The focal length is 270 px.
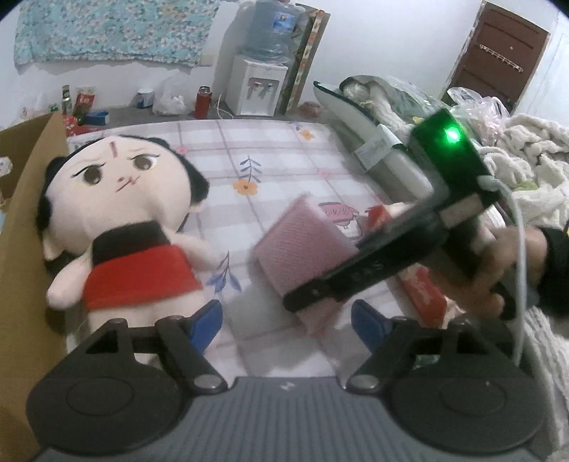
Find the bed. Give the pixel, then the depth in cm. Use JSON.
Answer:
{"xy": [284, 149], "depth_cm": 44.2}

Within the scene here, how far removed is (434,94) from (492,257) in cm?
293.3

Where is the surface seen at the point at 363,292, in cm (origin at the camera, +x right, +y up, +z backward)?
(8.8, -6.4, -28.8)

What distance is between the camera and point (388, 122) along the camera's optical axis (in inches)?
17.13

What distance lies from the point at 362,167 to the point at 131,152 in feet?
1.311

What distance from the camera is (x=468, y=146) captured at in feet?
0.372

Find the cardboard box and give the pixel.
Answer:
[25, 220]

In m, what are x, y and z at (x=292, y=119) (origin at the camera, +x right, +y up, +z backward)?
(0.033, 0.751, -1.591)

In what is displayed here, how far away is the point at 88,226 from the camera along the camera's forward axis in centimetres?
15.0

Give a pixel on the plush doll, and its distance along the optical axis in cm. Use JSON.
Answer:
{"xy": [124, 220], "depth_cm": 16.5}

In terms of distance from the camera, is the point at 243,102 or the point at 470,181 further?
the point at 243,102

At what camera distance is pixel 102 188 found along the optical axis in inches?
6.27

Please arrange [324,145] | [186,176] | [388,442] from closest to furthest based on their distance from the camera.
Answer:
[388,442] < [186,176] < [324,145]

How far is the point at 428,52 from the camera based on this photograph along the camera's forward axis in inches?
68.77

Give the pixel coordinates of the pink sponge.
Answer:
(302, 248)

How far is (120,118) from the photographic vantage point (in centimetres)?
116.1

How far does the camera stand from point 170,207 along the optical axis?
0.641 ft

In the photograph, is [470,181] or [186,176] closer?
[470,181]

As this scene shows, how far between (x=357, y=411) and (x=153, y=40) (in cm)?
168.0

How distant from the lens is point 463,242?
0.472ft

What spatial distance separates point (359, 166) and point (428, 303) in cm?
30.1
